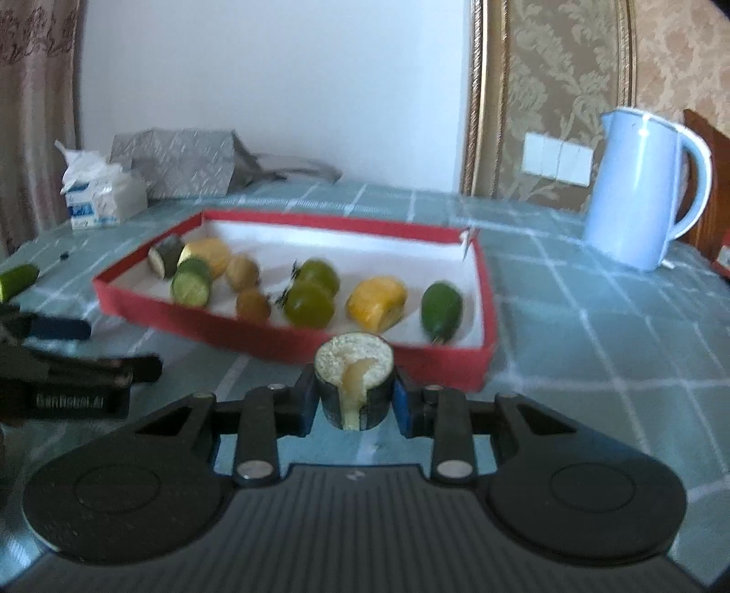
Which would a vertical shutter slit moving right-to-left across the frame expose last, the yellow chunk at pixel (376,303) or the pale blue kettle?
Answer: the yellow chunk
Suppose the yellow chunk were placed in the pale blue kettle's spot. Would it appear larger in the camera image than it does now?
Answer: no
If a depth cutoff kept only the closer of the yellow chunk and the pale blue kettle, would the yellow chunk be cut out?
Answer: no
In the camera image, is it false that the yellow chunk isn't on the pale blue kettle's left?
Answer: yes
